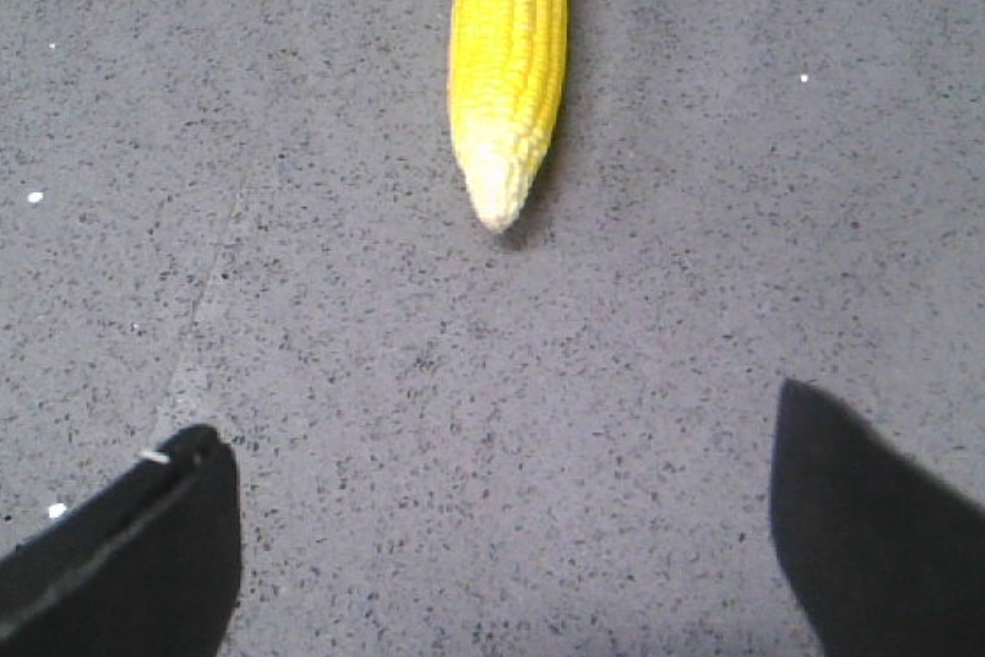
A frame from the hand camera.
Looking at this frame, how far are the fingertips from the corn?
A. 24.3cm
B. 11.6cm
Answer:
A
